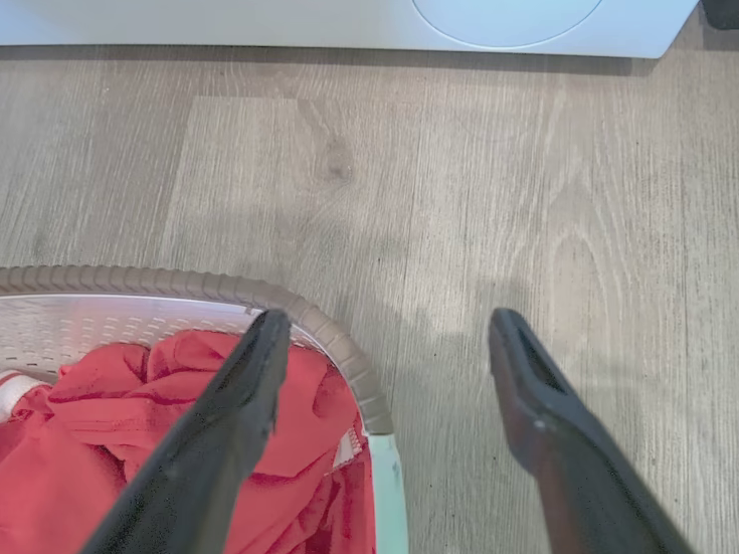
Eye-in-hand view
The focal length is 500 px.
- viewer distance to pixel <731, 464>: 30 centimeters.
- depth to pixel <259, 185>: 37 centimeters.
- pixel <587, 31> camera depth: 30 centimeters.
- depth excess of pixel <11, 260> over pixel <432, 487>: 6 centimeters.
